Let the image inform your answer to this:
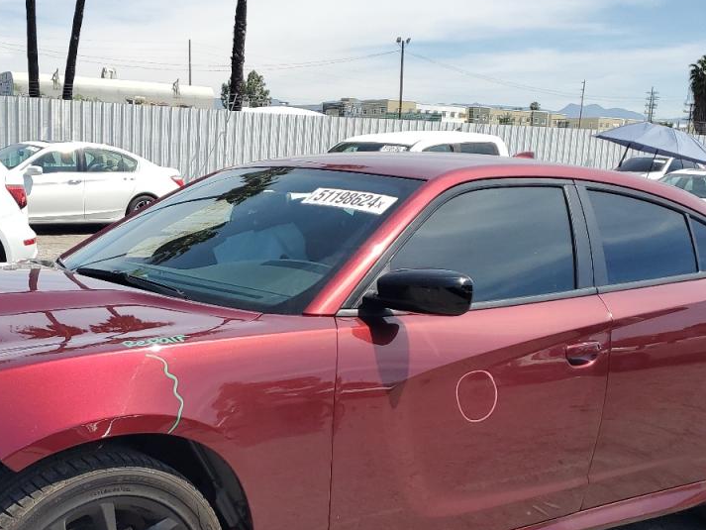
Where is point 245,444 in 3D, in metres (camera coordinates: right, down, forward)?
(-0.29, 0.49, 2.73)

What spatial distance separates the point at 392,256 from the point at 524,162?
36.3 inches

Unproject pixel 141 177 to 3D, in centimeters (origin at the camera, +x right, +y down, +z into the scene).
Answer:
(-372, -153, 1765)

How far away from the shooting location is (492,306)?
346 centimetres

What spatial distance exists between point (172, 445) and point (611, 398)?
5.65 feet

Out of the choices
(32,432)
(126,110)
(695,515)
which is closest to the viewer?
(32,432)

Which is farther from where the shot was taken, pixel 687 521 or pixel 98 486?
pixel 687 521

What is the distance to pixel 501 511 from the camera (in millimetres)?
3456

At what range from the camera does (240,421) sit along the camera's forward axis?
272 cm

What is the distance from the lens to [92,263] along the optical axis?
3.77 meters

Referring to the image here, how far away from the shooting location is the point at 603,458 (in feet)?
12.3

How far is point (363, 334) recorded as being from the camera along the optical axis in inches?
120

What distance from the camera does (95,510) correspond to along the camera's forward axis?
2465mm

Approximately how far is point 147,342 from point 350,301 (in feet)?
2.33

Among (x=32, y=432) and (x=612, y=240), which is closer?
(x=32, y=432)

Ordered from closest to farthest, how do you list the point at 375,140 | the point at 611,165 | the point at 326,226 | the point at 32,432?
the point at 32,432 → the point at 326,226 → the point at 375,140 → the point at 611,165

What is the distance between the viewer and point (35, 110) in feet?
74.8

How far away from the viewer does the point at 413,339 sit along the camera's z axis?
10.3 feet

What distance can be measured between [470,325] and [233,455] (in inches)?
39.0

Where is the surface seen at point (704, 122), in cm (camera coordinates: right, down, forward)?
(1910, -768, 5828)

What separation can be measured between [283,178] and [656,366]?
5.13 ft

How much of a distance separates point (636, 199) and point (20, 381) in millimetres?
2704

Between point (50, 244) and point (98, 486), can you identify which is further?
point (50, 244)
